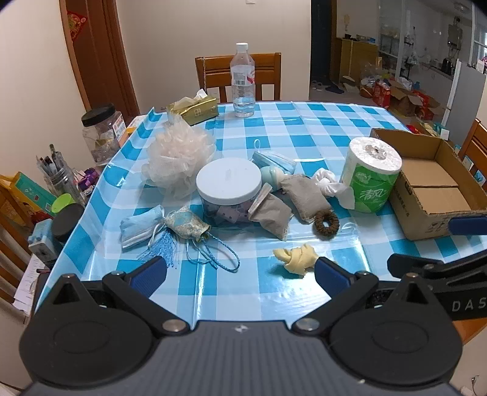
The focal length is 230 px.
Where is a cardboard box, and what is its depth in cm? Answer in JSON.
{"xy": [433, 190], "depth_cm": 36.1}
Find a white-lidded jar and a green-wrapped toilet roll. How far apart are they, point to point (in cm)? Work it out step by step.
White-lidded jar: at (229, 185), depth ≈ 32.0 cm
Green-wrapped toilet roll: at (373, 164), depth ≈ 29.4 cm
Gap in the image plane ≈ 21.5 cm
Depth gap = 32.0 - 29.4 = 2.6 cm
Distance = √(gap in the image plane² + depth gap²) = √(21.5² + 2.6²) = 21.7 cm
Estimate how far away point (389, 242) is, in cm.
30.9
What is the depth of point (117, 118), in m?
0.465
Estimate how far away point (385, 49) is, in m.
2.656
